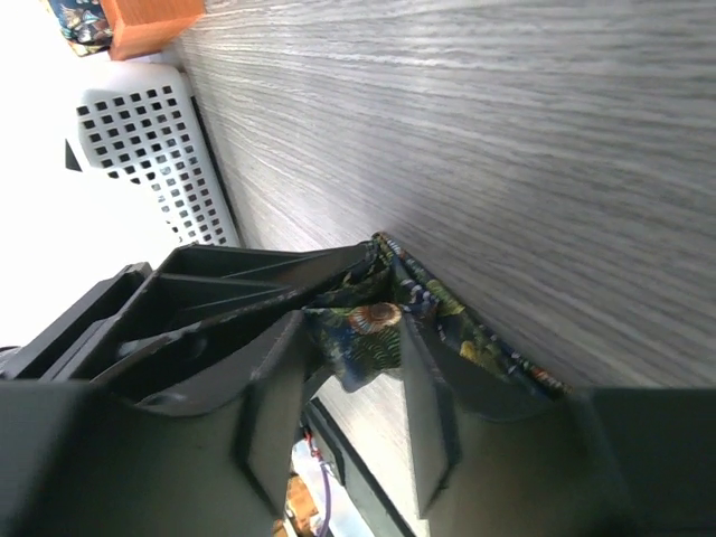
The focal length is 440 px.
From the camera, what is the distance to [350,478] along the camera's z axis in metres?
0.443

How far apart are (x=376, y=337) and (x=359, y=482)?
0.326 meters

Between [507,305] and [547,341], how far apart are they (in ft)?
0.049

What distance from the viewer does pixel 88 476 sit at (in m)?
0.037

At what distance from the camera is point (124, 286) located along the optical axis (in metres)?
0.168

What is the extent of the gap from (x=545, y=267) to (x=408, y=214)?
0.058m

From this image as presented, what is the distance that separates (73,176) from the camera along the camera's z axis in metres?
0.345

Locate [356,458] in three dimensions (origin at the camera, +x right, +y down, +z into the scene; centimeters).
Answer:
(-0.3, 17.8, 40.8)

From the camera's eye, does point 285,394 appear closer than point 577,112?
No

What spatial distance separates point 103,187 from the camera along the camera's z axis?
35.9 cm

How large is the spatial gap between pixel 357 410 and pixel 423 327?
22.5 cm

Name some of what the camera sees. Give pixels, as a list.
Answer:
- tie (375, 324)

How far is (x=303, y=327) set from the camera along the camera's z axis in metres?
0.138

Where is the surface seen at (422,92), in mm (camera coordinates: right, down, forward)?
(18, -50, 123)

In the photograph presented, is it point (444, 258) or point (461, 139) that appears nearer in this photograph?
point (461, 139)

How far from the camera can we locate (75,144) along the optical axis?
1.099ft

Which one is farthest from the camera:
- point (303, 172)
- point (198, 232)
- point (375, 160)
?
point (198, 232)

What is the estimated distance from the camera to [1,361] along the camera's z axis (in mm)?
138
